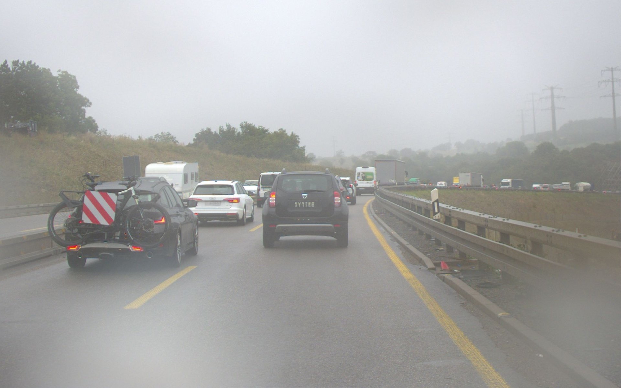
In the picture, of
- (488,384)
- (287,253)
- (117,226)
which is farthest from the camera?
(287,253)

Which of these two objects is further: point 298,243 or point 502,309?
point 298,243

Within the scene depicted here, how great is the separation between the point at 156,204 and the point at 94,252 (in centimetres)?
114

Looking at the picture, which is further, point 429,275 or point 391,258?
point 391,258

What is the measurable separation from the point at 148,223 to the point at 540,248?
258 inches

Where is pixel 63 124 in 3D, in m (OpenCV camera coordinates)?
(-3.59, -0.96, 16.29)

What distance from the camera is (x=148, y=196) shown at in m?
16.6

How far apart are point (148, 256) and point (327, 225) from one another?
6554 mm

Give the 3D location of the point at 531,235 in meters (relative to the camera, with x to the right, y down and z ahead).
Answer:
(2.54, 0.52, 12.59)

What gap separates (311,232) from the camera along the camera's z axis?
73.6 ft

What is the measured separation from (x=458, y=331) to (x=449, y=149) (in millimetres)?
9248

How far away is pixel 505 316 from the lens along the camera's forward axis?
11.3 metres

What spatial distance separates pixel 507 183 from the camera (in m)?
20.0

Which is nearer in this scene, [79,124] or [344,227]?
[79,124]

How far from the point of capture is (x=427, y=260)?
781 inches

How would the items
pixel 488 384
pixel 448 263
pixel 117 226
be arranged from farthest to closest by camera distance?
pixel 448 263, pixel 117 226, pixel 488 384

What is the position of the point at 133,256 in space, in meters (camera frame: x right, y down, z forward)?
(-2.60, 0.98, 16.44)

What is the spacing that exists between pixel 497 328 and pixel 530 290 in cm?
196

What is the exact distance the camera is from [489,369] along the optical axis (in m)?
8.80

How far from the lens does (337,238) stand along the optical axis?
75.0 feet

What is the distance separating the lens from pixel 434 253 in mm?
20626

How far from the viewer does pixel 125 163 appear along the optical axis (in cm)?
1649

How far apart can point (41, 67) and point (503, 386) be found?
1026 cm
